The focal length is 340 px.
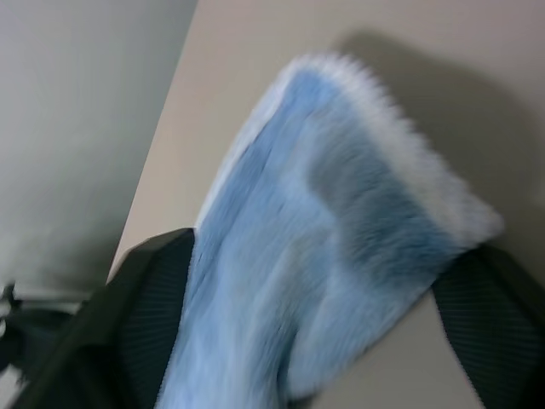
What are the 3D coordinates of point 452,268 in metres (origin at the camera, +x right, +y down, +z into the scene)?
(0.040, 0.014, 0.072)

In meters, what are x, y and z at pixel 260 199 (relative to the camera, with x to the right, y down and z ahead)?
(-0.003, -0.002, 0.137)

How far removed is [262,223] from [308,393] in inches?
2.45

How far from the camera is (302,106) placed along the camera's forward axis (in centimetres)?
12.0

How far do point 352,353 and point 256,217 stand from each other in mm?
65

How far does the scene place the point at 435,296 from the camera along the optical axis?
7.4cm

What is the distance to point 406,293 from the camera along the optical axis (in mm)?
80

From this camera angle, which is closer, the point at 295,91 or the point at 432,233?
the point at 432,233

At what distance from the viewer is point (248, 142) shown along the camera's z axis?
0.143 meters

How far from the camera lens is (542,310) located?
6.0 centimetres

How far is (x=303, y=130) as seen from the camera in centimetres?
11.9

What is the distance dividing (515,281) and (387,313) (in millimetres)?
29

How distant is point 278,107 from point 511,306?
9.6 cm

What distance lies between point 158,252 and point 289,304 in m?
0.053

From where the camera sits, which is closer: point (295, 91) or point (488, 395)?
point (488, 395)

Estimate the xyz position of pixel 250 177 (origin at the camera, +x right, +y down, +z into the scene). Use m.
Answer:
(-0.007, -0.011, 0.145)

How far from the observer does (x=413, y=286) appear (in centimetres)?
7.8

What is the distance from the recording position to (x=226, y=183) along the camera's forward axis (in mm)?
154

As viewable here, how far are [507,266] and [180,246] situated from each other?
75mm

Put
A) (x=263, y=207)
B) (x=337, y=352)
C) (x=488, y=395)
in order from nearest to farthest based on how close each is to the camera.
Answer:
(x=488, y=395)
(x=337, y=352)
(x=263, y=207)

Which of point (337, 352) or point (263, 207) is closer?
point (337, 352)

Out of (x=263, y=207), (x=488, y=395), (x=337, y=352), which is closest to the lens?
(x=488, y=395)

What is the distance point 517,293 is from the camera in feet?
0.208
